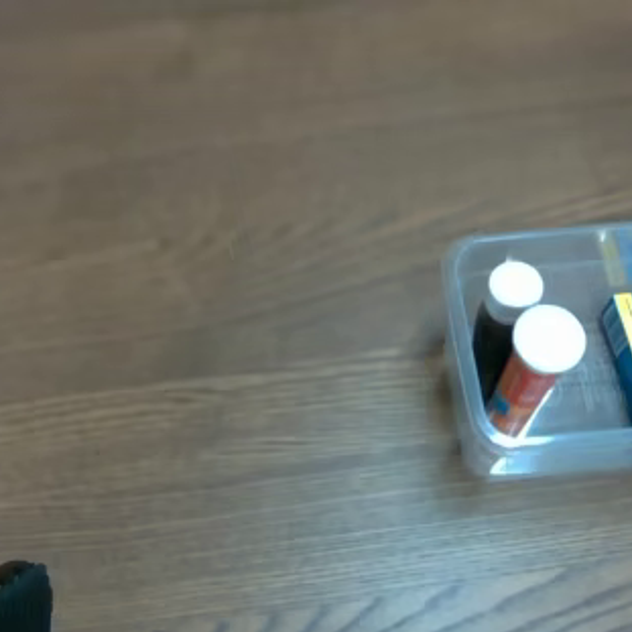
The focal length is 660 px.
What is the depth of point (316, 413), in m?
0.447
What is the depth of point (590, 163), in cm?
54.1
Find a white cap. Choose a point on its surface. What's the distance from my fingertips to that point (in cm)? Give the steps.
Where the fingertips would meet: pixel (355, 601), depth ≈ 9.5 cm
White cap: pixel (547, 332), depth ≈ 31.8 cm
Forward = object depth − fingertip depth = 31.8 − 9.5 = 22.3 cm
Right of the fingertips ≈ 9.0 cm
Down from the fingertips ≈ -5.1 cm
Distance = √(forward² + right² + down²) = √(22.3² + 9.0² + (-5.1)²) = 24.6 cm
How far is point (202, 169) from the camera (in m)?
0.536
